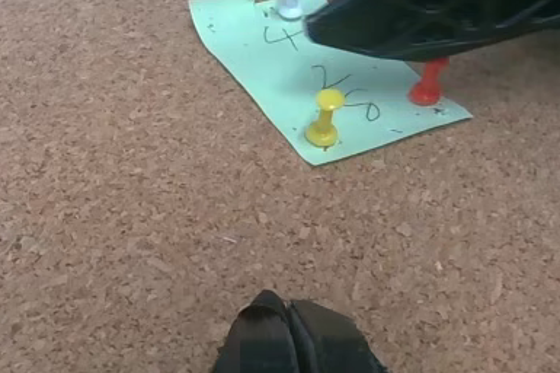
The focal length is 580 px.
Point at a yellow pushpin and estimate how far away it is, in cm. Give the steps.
Pixel: (322, 133)
Endpoints: (318, 144), (336, 89)
Apparent size = √((336 - 318)² + (144 - 89)²) = 58 px
Actual size ≈ 1.4 cm
Distance from the camera = focal length × actual size / apparent size = 580 × 1.4 / 58 = 14.0 cm
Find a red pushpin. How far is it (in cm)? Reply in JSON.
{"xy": [425, 91], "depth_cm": 15.3}
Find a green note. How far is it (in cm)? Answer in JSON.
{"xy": [266, 50], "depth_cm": 16.5}
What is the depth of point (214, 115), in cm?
14.5
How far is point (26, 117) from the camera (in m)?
0.140
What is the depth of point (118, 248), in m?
0.115
